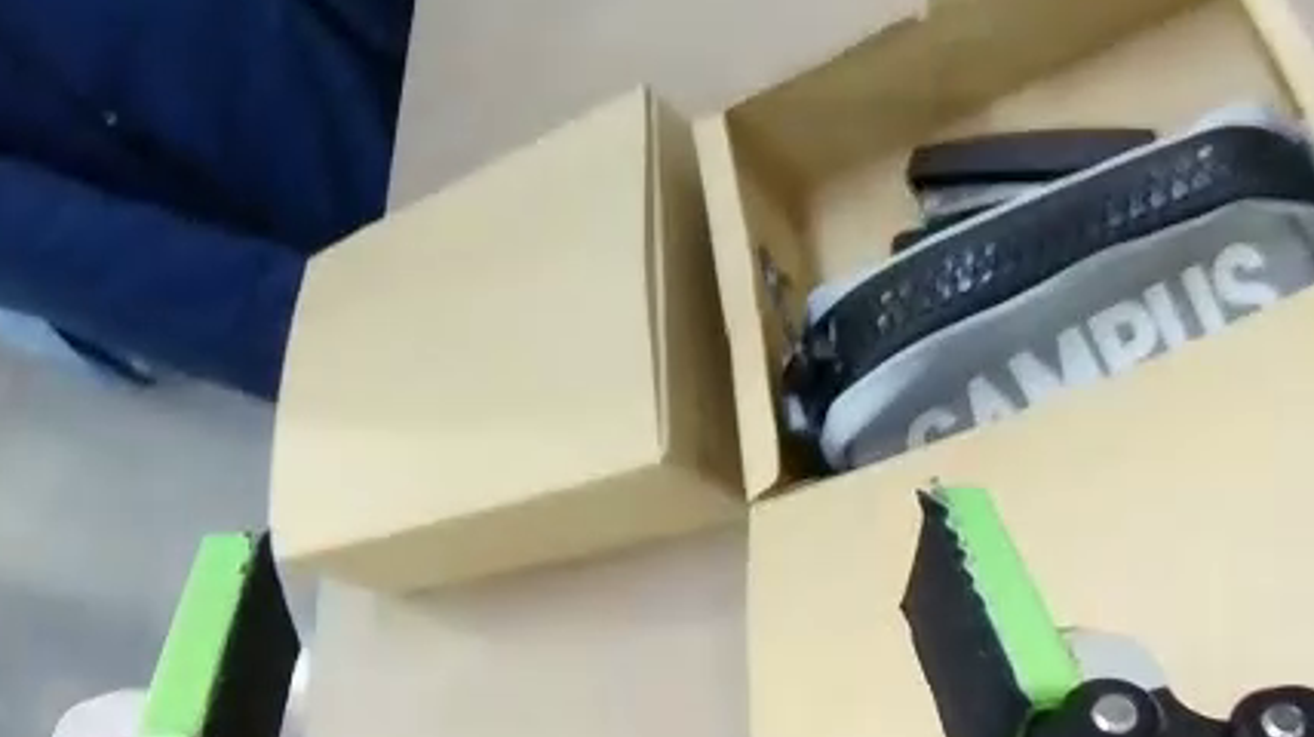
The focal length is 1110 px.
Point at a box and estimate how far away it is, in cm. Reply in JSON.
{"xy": [508, 363], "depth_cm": 48.0}
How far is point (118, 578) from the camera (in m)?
2.074
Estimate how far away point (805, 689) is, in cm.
32.2
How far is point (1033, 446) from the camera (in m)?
0.317
